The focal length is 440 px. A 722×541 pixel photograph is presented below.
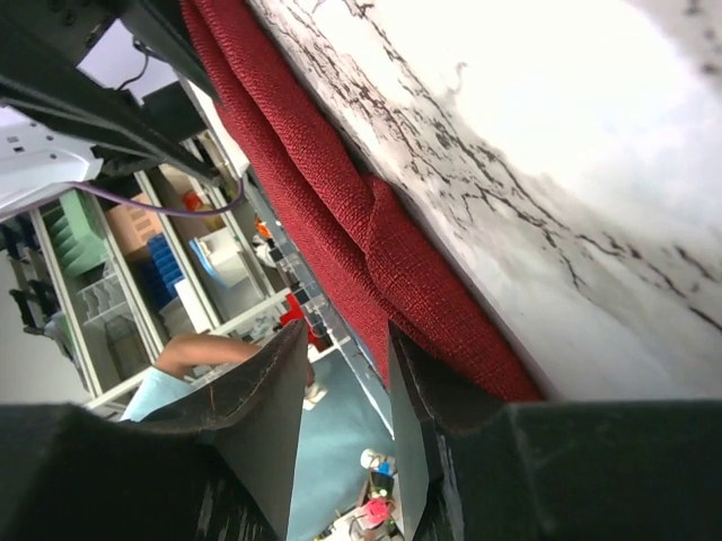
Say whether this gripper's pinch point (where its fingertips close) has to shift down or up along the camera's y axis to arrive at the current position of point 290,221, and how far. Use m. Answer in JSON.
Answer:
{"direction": "up", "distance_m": 0.036}

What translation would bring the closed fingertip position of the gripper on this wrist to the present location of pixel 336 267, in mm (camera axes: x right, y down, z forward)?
(-2, -21, -21)

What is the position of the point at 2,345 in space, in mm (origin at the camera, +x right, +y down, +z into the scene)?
(-2008, 404, 2432)

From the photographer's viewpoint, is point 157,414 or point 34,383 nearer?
point 157,414

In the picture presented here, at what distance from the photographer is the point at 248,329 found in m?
2.319

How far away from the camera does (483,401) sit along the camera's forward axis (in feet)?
0.266

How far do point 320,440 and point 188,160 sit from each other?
0.945 metres

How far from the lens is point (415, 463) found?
75mm

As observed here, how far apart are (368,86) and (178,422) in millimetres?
70

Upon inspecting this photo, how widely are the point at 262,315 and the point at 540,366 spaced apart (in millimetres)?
2280

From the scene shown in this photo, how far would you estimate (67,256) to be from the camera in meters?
2.462

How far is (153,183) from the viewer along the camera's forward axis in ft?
8.783

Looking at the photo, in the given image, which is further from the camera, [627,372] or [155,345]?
[155,345]

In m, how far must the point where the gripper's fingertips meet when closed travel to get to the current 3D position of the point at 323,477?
0.948

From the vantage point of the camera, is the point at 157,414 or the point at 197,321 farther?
the point at 197,321

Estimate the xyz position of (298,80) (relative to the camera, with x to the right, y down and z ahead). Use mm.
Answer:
(-19, -57, 130)

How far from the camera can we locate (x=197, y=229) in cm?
257.3

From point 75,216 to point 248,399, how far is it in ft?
9.462

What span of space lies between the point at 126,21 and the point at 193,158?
0.182ft

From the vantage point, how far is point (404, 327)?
0.115 meters

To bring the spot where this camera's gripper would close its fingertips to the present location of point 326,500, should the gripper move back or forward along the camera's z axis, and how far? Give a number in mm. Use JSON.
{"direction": "forward", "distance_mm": 822}

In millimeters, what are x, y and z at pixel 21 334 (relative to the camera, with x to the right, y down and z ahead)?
(-1911, 343, 2444)

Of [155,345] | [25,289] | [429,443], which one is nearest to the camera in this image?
[429,443]

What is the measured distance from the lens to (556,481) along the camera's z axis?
0.100 feet

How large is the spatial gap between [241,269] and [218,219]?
372 mm

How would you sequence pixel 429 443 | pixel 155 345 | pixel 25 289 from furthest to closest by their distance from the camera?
pixel 25 289 > pixel 155 345 > pixel 429 443

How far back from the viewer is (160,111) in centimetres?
50.2
